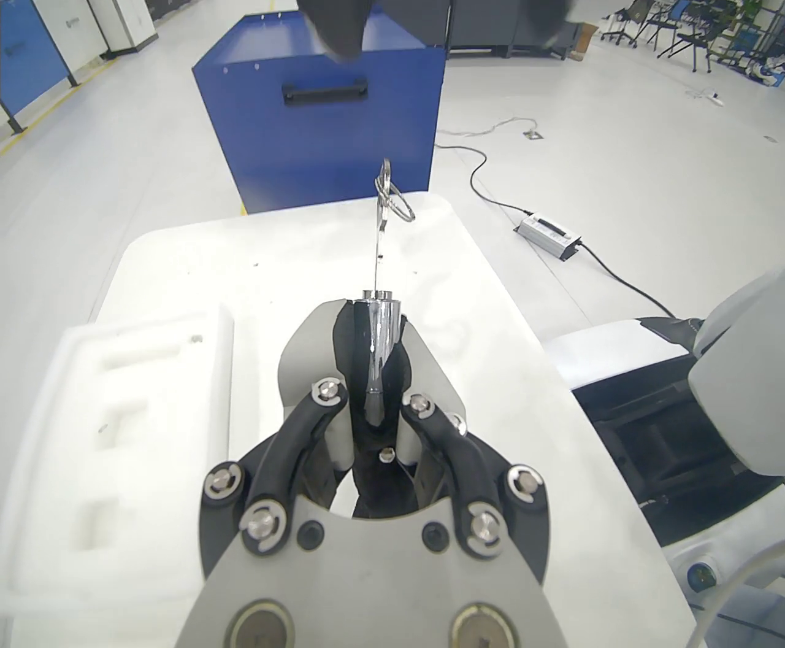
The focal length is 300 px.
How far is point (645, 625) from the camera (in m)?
0.207
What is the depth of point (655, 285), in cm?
127.0
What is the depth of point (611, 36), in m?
4.088
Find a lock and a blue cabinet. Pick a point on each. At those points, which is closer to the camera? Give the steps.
Lock: pixel (380, 334), depth ≈ 10.5 cm
Blue cabinet: pixel (317, 129), depth ≈ 51.5 cm
Depths: 10.5 < 51.5
Closer to the camera: lock
